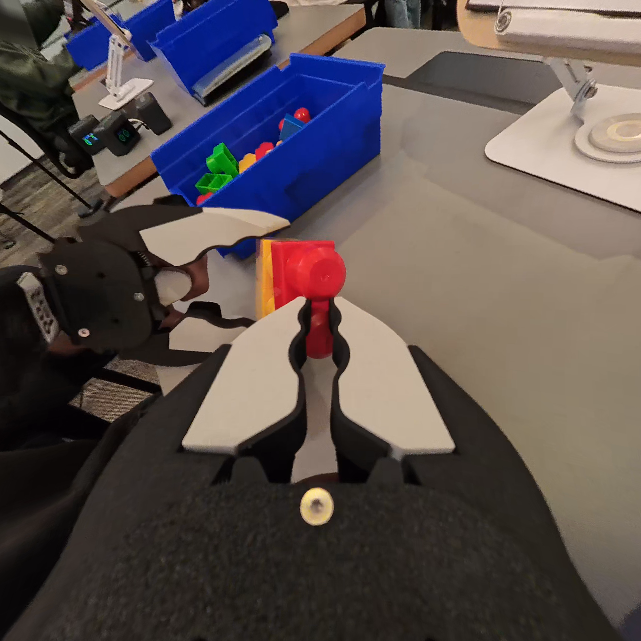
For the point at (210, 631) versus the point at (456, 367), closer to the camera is the point at (210, 631).
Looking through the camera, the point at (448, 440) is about 2.5 inches away.
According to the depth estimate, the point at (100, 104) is 38.1 inches from the camera.
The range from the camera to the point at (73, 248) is 6.2 inches.
